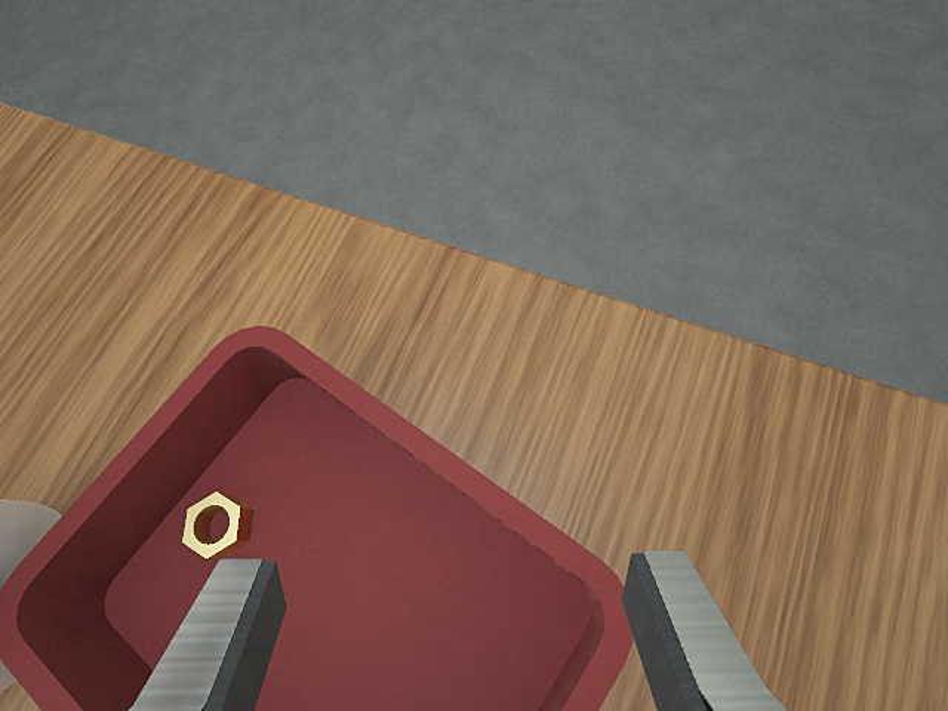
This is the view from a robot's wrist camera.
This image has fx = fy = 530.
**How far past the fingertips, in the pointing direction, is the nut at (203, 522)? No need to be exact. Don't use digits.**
six centimetres

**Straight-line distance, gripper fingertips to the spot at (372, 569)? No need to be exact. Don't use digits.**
seven centimetres

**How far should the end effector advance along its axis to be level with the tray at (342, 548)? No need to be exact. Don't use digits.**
five centimetres

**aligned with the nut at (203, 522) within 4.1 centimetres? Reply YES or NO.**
NO

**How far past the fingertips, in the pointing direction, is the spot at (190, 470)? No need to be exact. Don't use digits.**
seven centimetres

